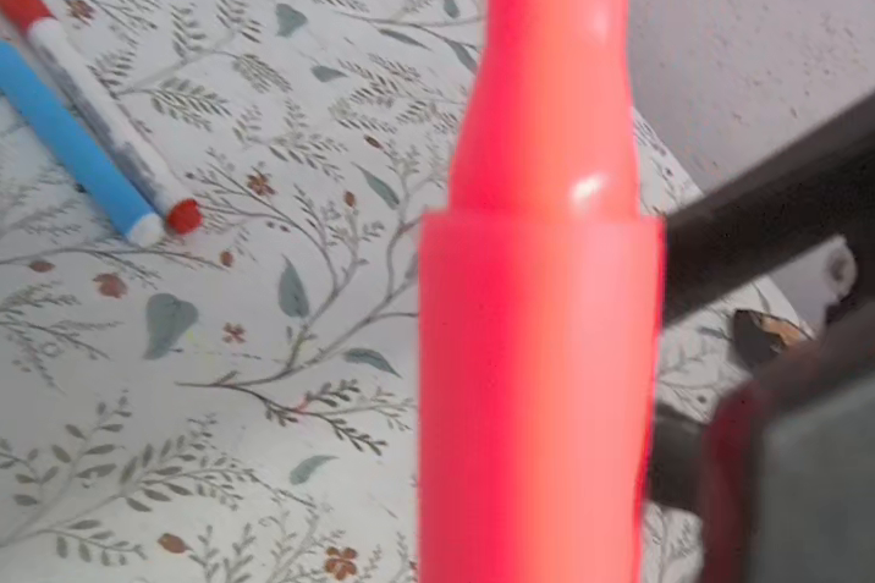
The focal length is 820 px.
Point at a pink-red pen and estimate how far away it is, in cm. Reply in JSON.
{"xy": [539, 243], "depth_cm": 4.6}
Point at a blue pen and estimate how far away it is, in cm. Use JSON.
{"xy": [1, 60], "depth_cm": 33.9}
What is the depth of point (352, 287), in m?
0.397
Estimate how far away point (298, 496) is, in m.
0.325
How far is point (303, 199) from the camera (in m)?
0.408
